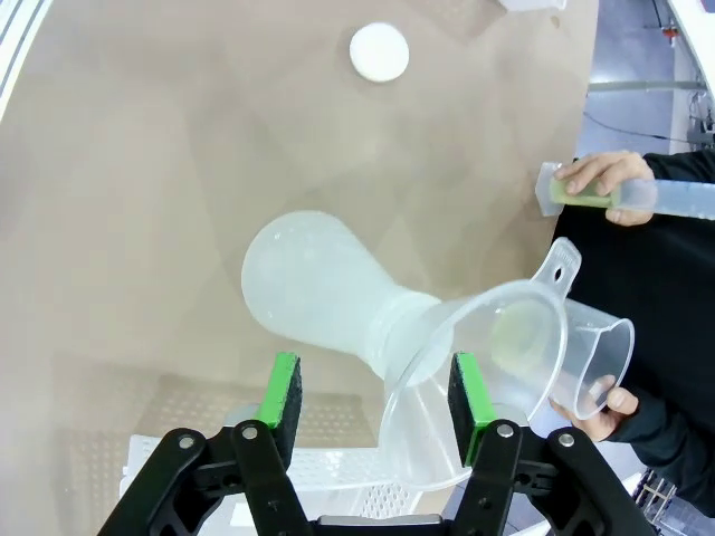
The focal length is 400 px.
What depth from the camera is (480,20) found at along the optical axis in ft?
1.21

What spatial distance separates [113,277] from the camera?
0.27 m

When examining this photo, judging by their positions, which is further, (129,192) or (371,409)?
(371,409)

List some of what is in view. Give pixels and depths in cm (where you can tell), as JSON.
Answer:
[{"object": "clear beaker", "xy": [591, 341]}, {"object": "funnel", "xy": [492, 357], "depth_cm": 19.2}]

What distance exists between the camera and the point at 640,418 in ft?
1.14

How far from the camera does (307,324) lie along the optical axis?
342 millimetres

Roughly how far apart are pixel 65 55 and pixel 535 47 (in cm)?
49.5

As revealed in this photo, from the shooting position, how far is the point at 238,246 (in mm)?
308

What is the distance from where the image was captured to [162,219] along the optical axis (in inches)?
10.81

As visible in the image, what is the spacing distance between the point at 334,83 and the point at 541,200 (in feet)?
0.97

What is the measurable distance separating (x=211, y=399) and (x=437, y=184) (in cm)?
28.9

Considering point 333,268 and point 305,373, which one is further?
point 305,373

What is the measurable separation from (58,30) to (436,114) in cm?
34.3

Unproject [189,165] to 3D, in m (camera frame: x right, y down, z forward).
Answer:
(-0.127, -0.081, 0.276)

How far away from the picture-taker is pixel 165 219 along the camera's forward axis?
0.28m

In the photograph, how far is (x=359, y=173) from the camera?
34.3 cm

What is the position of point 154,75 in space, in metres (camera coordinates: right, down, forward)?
(-0.151, -0.146, 0.247)

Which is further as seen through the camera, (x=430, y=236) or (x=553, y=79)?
(x=553, y=79)
